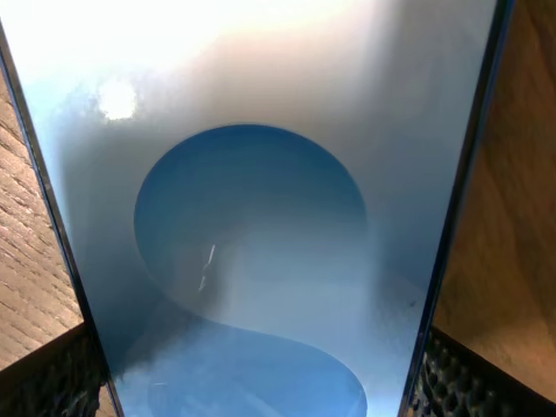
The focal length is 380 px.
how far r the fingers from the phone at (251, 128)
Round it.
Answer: Approx. 6 cm.
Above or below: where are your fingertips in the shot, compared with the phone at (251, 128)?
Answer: Below.
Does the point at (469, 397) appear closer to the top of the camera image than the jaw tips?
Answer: No.
